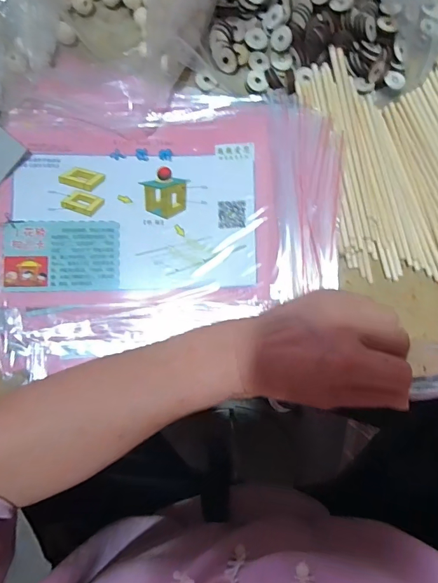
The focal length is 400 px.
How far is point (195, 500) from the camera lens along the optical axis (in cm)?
44.8

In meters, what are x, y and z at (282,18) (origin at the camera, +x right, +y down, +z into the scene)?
(0.059, -0.236, 0.347)

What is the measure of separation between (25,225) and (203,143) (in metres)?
0.156

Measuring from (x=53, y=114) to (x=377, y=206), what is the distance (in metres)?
0.281

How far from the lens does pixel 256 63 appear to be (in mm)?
355

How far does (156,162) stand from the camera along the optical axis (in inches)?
13.55

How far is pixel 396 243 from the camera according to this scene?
1.103ft

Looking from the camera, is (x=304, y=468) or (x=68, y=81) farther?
(x=304, y=468)

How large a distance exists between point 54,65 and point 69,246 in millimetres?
152

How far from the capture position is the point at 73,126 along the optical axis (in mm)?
352

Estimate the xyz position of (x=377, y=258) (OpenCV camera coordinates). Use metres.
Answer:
(0.144, -0.029, 0.337)

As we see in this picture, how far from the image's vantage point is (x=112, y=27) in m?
0.368

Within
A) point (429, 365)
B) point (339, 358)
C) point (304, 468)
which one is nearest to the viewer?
point (339, 358)

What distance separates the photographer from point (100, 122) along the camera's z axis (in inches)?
13.79

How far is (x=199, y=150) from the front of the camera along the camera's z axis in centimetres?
34.3

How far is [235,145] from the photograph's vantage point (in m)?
0.337

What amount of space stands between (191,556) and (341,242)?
0.273 meters

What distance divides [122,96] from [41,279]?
16.4 cm

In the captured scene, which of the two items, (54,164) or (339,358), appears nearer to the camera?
(339,358)

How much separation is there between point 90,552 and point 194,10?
1.441 ft

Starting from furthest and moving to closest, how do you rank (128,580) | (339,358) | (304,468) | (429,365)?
(304,468)
(429,365)
(128,580)
(339,358)

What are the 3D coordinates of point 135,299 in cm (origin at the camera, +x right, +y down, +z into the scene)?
(-6.3, 0.7, 33.6)

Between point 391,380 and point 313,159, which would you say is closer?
point 391,380
